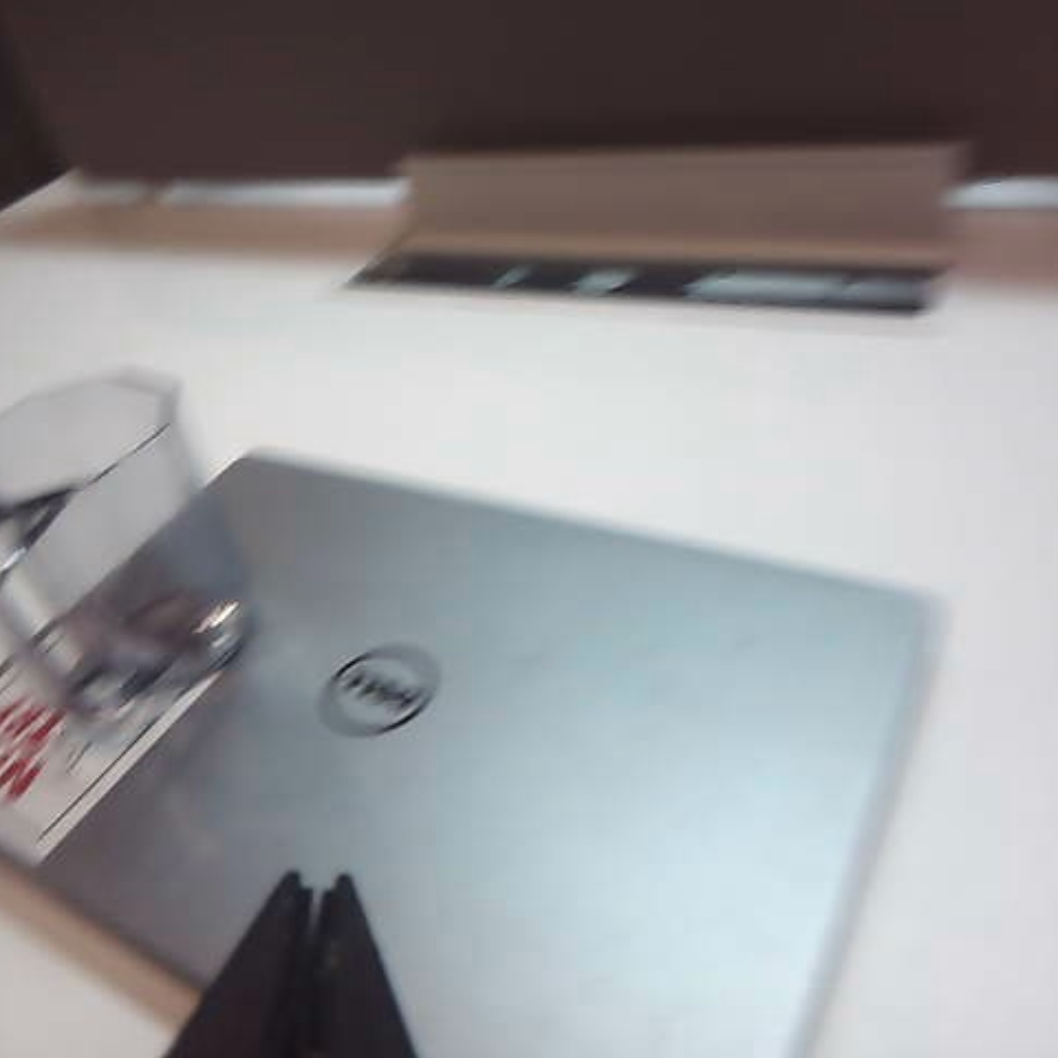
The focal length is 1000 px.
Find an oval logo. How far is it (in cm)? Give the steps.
Position in the image: (384, 688)
Edges: (322, 715), (437, 666)
Span in pixels = sqrt((437 - 322)**2 + (715 - 666)**2) = 125 px
Physical span ~ 4.5 cm
Depth = focal length * physical span / span in pixels = 1000 * 4.5 / 125 = 36.0 cm
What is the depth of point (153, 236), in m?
0.885
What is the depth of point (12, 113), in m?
1.051
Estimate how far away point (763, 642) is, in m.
0.342
